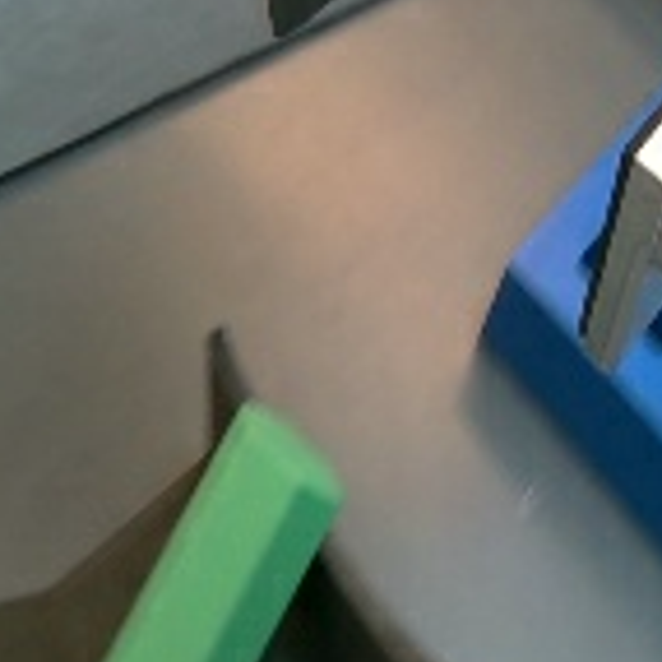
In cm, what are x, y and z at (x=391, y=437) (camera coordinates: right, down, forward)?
(2.8, 3.7, 33.7)

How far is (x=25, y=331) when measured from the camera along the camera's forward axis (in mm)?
337

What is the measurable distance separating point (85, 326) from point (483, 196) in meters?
0.217

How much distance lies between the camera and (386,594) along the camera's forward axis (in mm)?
306

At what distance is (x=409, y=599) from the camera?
30.6 centimetres

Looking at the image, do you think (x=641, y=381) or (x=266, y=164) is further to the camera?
(x=266, y=164)

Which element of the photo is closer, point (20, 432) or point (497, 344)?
point (20, 432)

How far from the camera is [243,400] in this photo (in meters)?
0.263

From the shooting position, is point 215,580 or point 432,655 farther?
point 432,655

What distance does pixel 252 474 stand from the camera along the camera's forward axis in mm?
222

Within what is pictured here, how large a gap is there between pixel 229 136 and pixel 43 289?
115 mm

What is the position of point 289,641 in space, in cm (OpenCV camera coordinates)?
(-1.5, 8.9, 28.6)

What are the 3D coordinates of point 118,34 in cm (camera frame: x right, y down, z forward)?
(-11.1, -11.7, 38.5)

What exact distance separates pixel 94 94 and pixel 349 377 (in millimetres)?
173

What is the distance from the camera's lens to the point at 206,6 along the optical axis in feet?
1.337

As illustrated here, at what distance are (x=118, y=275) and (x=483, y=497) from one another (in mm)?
189

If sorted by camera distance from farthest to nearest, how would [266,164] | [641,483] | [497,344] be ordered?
[266,164] > [497,344] > [641,483]

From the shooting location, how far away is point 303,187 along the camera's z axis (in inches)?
15.49

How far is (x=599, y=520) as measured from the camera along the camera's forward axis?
0.331 meters

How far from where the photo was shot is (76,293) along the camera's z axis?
34.9cm

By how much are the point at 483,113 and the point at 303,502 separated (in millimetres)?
279

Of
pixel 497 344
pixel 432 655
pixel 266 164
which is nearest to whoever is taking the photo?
pixel 432 655

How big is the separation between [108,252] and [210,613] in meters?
0.180
